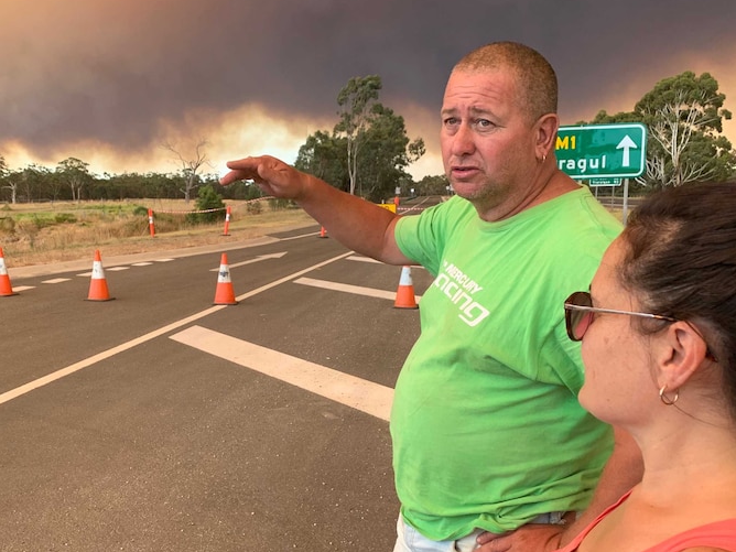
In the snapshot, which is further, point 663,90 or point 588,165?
point 663,90

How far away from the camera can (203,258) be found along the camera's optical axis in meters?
15.5

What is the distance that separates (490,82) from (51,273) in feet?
41.6

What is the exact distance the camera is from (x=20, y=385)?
5.10 meters

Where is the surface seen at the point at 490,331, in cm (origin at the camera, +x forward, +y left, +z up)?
(145, -32, -14)

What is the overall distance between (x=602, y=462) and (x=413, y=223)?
46.1 inches

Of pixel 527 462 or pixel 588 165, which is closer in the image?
pixel 527 462

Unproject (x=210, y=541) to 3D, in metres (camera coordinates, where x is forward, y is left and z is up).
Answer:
(2.84, 0.80, -1.36)

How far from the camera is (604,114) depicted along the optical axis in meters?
56.3

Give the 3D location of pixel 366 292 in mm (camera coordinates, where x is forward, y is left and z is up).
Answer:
(10442, 30, -310)

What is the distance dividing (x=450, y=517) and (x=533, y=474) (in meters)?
0.29

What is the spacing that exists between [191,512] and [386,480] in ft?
3.91

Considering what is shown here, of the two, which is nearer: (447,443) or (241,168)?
(447,443)

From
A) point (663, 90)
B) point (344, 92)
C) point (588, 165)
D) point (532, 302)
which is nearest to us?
point (532, 302)

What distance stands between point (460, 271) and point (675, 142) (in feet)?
153

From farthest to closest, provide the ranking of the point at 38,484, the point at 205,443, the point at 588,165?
the point at 588,165, the point at 205,443, the point at 38,484

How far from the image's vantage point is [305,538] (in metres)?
2.90

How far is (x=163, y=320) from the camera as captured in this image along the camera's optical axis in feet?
25.5

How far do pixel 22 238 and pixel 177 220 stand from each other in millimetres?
10292

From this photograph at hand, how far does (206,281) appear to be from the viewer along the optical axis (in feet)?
36.7

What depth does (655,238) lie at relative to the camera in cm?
97

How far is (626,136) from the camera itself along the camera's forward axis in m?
12.5

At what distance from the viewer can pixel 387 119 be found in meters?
73.4
